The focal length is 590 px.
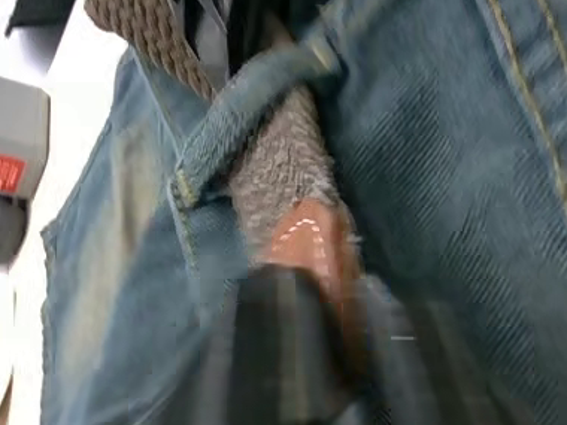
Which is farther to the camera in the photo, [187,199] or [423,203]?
[187,199]

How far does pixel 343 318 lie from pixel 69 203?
0.39 m

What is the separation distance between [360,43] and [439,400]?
0.10 m

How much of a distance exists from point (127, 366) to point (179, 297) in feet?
0.15

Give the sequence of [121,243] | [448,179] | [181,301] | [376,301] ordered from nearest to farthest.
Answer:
1. [376,301]
2. [448,179]
3. [181,301]
4. [121,243]

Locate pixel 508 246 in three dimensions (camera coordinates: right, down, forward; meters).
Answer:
(0.039, 0.006, 0.101)

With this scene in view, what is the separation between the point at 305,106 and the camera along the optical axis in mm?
138

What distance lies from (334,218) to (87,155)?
1.222 feet

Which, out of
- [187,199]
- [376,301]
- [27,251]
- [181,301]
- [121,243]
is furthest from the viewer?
[27,251]

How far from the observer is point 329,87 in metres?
0.14

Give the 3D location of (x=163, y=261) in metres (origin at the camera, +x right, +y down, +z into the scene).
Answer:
(-0.051, 0.021, 0.247)

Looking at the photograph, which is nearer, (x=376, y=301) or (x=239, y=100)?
(x=376, y=301)

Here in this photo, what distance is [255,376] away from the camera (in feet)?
0.21

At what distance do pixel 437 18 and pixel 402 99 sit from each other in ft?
0.06

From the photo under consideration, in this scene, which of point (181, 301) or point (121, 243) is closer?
point (181, 301)

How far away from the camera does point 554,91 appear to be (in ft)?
0.33

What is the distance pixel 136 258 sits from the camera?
0.864 ft

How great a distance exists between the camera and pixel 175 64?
0.19 metres

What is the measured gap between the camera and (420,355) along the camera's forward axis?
0.227ft

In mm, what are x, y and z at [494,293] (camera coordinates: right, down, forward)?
(37, 14, 101)

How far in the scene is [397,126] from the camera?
125 millimetres

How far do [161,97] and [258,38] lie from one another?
0.232 ft

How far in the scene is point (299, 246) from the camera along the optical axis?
113 mm
